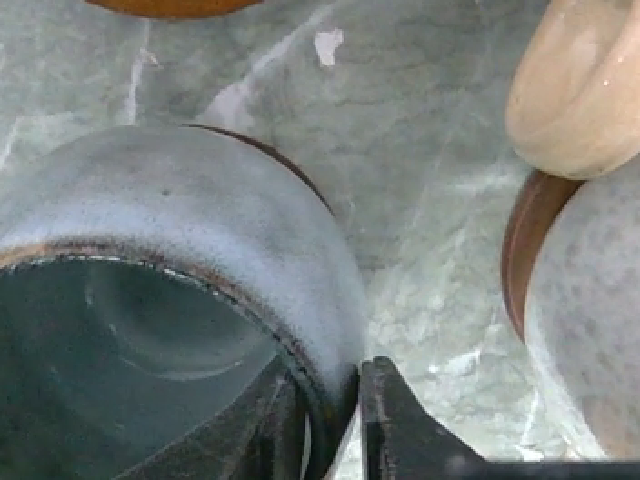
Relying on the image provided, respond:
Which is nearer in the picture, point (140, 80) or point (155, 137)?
point (155, 137)

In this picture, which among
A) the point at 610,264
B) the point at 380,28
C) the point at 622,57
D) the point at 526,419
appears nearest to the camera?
the point at 622,57

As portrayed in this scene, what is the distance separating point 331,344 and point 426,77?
96 mm

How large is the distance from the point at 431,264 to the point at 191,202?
0.343 ft

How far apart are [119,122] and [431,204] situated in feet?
0.302

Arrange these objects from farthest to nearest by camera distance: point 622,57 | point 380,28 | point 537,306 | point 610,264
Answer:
1. point 380,28
2. point 537,306
3. point 610,264
4. point 622,57

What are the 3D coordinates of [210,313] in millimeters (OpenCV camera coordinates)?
(-31, 21, 207)

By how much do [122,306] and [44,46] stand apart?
0.074 metres

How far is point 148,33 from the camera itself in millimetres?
200

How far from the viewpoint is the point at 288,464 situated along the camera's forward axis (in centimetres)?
12.4

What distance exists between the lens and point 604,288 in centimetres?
14.4

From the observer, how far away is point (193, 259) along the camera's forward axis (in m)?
0.120

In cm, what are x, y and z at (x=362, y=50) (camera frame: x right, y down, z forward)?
(1.2, -5.2, 19.8)

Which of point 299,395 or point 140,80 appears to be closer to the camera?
point 299,395

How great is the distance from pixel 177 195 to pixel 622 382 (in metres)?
0.090

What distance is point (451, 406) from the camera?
22.8cm

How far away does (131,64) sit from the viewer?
0.202 meters

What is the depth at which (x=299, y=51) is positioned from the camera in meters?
0.199

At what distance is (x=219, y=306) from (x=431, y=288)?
0.064 metres

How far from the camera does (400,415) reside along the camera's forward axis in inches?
4.11

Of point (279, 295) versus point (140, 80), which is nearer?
point (279, 295)

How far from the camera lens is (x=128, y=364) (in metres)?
0.202

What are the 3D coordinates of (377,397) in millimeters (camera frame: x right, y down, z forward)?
(9, 25, 113)
